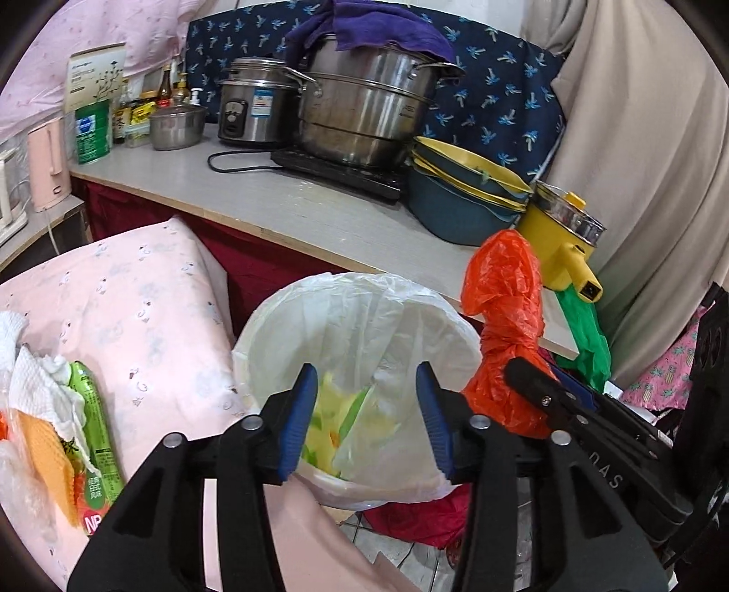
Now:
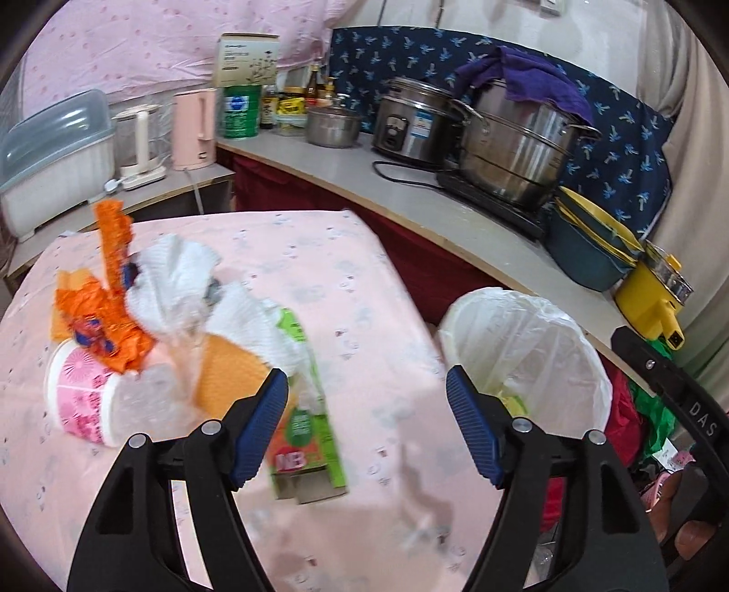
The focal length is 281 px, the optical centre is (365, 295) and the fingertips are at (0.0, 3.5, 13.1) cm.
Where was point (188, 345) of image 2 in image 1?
[8, 421]
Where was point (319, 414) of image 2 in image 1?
[103, 475]
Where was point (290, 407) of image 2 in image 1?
[82, 470]
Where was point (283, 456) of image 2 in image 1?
[88, 520]
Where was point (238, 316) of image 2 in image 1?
[26, 385]
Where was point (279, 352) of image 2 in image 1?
[56, 416]
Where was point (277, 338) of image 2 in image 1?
[55, 401]
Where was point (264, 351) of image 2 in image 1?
[51, 416]
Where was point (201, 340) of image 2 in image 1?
[12, 414]
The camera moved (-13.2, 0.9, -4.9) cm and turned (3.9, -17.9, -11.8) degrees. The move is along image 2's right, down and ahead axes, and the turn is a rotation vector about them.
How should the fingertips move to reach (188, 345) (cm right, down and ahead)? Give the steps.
Same point in image 1: (8, 421)
Lens distortion: too large to triangulate
Depth ≈ 18.6 cm
Right of the camera ≈ -13.9 cm
Down from the camera ≈ 4.0 cm
Offset = (right, down, depth) − fingertips = (-13.9, 4.0, 18.6) − (0.0, 3.5, 13.1) = (-13.9, 0.5, 5.5) cm
Between the fingers? no
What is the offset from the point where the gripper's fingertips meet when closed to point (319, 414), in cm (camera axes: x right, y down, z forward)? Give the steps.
Same point in image 1: (103, 475)
Lens distortion: too large to triangulate
Depth ≈ 19.0 cm
Right of the camera ≈ -3.3 cm
Down from the camera ≈ 8.7 cm
Offset = (right, down, depth) − fingertips = (-3.3, 8.7, 19.0) − (0.0, 3.5, 13.1) = (-3.3, 5.2, 5.9) cm
Between the fingers? no
